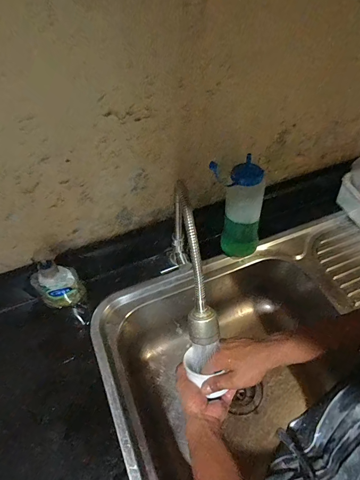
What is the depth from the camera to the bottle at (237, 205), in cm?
66.7
